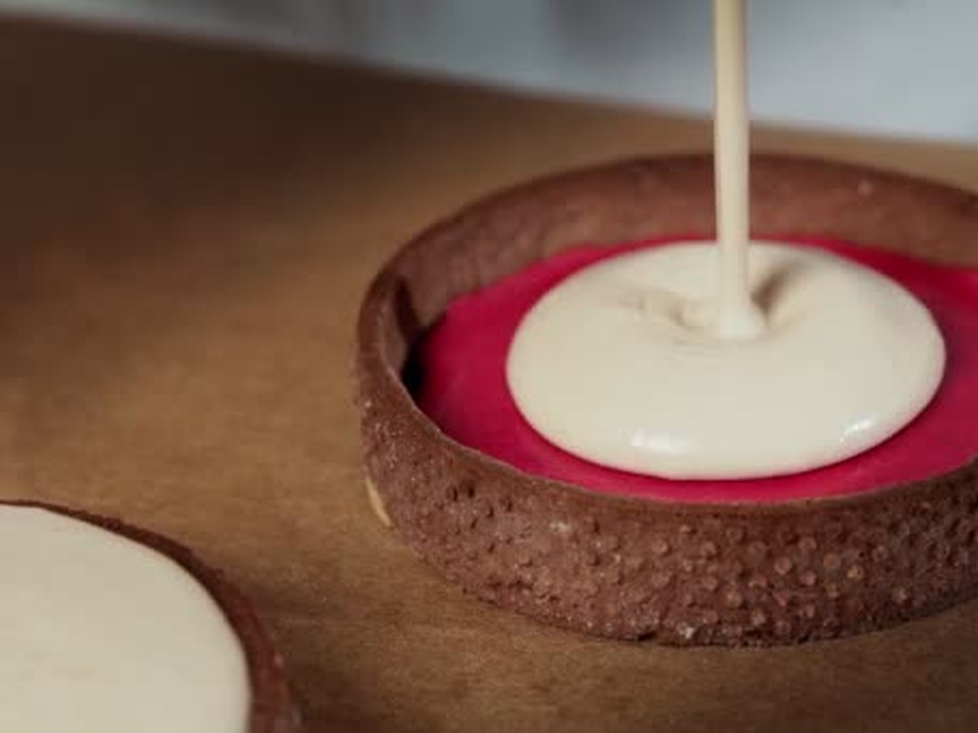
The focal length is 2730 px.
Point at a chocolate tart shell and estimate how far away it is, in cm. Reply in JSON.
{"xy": [728, 541], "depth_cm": 27.4}
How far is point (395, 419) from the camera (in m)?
0.293
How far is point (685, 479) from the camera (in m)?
0.291
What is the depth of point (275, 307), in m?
0.360
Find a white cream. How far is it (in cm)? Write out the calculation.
Location: (708, 384)
Edges: (511, 367), (940, 358)
Size in the image = √((940 − 511)² + (367 − 358)²) = 429 px
Actual size ≈ 4.7 cm
Distance from the camera = focal length × actual size ÷ size in the image = 2730 × 4.7 ÷ 429 = 29.9 cm
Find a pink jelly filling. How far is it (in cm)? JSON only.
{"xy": [921, 449], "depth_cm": 29.6}
